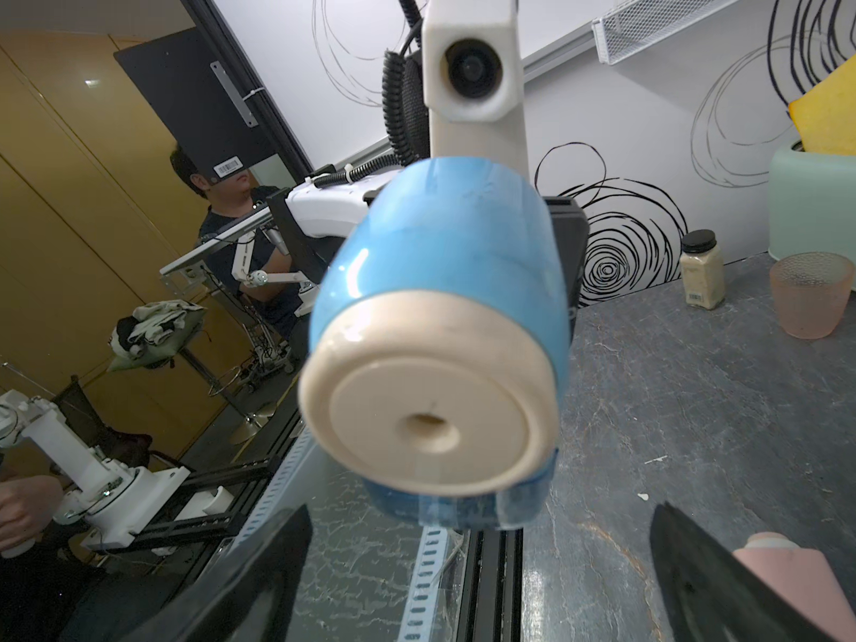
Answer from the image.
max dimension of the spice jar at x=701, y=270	115 millimetres
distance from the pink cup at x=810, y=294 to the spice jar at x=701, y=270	130 millimetres
